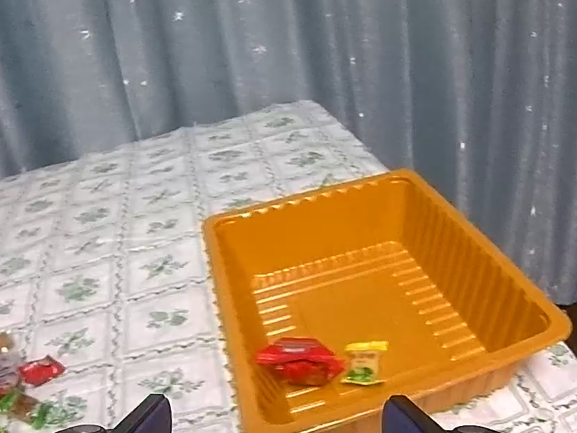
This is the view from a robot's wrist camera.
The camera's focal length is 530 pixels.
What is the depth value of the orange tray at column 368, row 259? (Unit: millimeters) Approximately 505 mm.
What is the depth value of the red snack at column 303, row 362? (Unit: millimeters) Approximately 352 mm.
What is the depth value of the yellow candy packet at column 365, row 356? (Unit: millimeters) Approximately 386 mm.
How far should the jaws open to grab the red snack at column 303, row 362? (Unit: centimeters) Approximately 3.5 cm.
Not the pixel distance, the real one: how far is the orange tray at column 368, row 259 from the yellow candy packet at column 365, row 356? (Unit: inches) Approximately 5.7 in.
